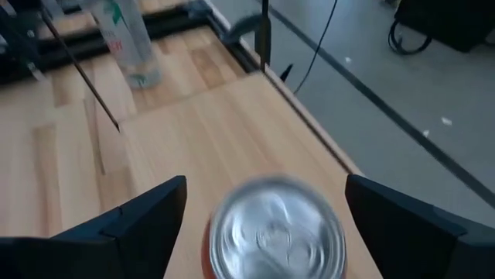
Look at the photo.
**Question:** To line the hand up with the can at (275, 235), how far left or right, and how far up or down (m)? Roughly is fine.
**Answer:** Move 0.00 m right and 0.02 m down.

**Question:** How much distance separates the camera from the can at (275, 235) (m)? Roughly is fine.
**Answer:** The depth is 0.10 m.

